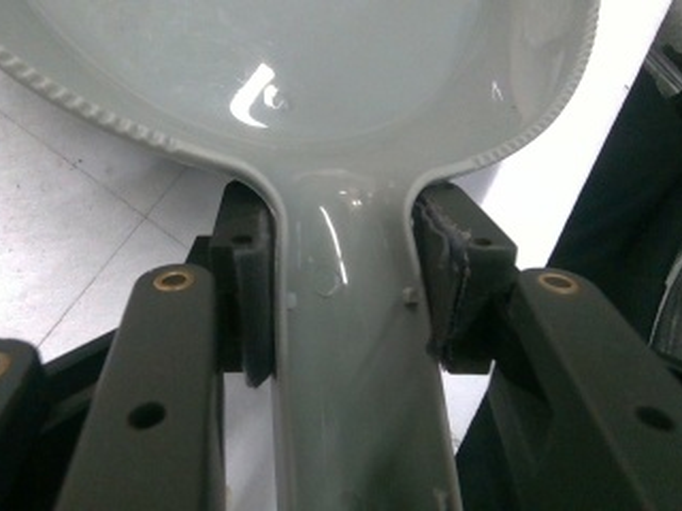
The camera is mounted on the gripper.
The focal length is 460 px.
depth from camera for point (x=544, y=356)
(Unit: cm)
Approximately 6.8 cm.
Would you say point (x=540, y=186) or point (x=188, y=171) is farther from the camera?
Point (x=540, y=186).
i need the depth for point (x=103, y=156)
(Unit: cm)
Approximately 11.2 cm.
